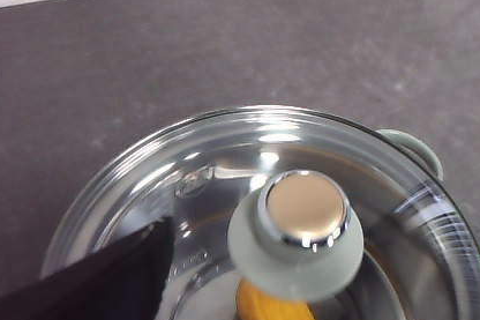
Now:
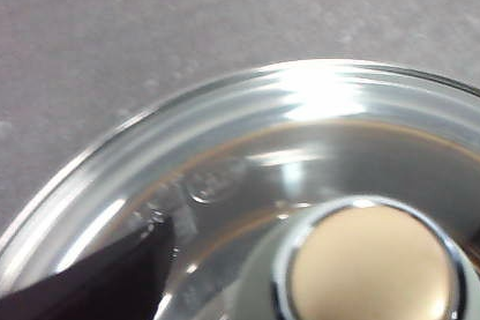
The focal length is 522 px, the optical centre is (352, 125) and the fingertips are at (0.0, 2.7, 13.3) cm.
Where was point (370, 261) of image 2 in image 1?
[305, 198]
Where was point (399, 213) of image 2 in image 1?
[319, 178]
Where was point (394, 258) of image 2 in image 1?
[315, 197]
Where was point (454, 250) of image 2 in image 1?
[345, 198]
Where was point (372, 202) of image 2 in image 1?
[307, 172]
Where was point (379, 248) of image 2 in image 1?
[309, 193]
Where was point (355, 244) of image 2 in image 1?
[298, 190]
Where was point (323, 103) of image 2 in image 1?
[269, 133]
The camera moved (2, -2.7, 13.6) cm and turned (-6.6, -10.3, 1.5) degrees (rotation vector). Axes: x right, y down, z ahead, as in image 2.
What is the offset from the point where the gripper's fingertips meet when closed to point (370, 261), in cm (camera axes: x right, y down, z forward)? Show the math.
Same point in image 1: (305, 198)
Lens distortion: small
Without the rotation = (305, 198) rotated by (6.6, 10.3, -1.5) degrees = (400, 137)
Shift in y = 137 - 261 = -124 px
Pixels from centre = 137 - 125 = 12 px
Depth = (focal length * move down - pixels from centre * move ahead) / shift = (522 * (-2.7) - 12 * 13.6) / (-124) = (-1409.4 - 163.2) / (-124) = -1572.6 / (-124) = 12.7 cm
Right of the camera = (x - centre x) * depth / focal length = (370 - 352) * 12.7 / 522 = 0.4 cm
Down from the camera = (y - centre y) * depth / focal length = (261 - 125) * 12.7 / 522 = 3.3 cm
Offset = (right, down, depth) - fingertips = (0.4, 3.3, 12.7) - (0.0, 2.7, 13.3) = (0.4, 0.6, -0.6) cm
Would closing now pinch that exact spot? yes
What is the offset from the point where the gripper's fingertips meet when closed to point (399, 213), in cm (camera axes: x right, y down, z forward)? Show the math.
Same point in image 1: (319, 178)
Lens distortion: small
Without the rotation = (319, 178) rotated by (6.6, 10.3, -1.5) degrees = (414, 117)
Shift in y = 117 - 213 = -96 px
Pixels from centre = 117 - 125 = -8 px
Depth = (focal length * move down - pixels from centre * move ahead) / shift = (522 * (-2.7) - (-8) * 13.6) / (-96) = (-1409.4 - (-108.8)) / (-96) = -1300.6 / (-96) = 13.5 cm
Right of the camera = (x - centre x) * depth / focal length = (399 - 352) * 13.5 / 522 = 1.2 cm
Down from the camera = (y - centre y) * depth / focal length = (213 - 125) * 13.5 / 522 = 2.3 cm
Offset = (right, down, depth) - fingertips = (1.2, 2.3, 13.5) - (0.0, 2.7, 13.3) = (1.2, -0.4, 0.2) cm
Would closing now pinch that exact spot? yes
